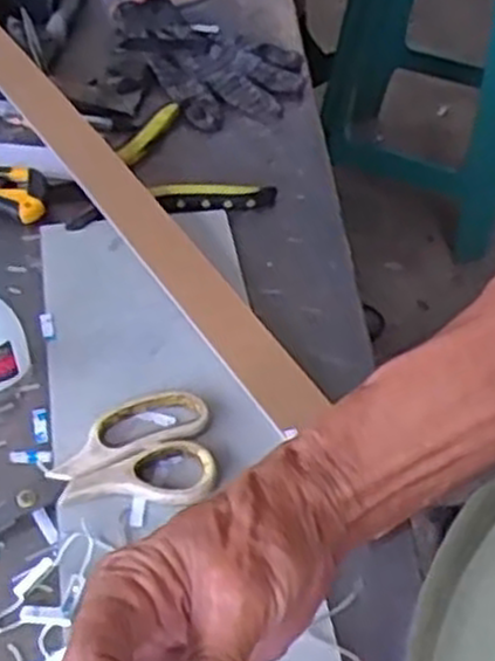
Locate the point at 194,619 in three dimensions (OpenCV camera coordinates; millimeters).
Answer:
(-18, 99, 313)

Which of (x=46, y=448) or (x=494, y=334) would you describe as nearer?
(x=494, y=334)

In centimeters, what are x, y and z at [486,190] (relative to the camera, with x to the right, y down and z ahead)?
(45.2, -26.6, 180.0)

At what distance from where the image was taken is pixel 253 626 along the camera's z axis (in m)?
0.31

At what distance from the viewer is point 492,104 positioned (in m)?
1.70

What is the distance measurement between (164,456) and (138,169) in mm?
269

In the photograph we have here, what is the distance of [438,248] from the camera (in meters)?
1.75

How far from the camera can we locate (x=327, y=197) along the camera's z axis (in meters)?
0.71

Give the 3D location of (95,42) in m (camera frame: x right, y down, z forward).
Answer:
(-0.137, -0.258, 0.826)

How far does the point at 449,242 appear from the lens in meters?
1.76

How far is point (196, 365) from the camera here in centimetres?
58.7

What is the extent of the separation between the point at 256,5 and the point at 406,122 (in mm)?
1233

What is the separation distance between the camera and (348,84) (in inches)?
74.39

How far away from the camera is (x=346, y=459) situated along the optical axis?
1.179ft

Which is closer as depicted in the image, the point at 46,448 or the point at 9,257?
the point at 46,448

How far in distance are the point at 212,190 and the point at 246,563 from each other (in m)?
0.43

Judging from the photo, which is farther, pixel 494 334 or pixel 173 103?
pixel 173 103

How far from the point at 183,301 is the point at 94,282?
0.07m

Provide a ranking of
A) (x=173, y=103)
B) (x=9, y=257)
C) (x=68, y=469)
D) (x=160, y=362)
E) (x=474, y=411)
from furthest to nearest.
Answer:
1. (x=173, y=103)
2. (x=9, y=257)
3. (x=160, y=362)
4. (x=68, y=469)
5. (x=474, y=411)

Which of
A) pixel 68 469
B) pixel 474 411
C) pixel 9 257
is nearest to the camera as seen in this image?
pixel 474 411

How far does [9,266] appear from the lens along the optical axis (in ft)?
2.11

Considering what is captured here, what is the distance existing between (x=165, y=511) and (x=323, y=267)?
0.754 ft

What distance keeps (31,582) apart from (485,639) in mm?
264
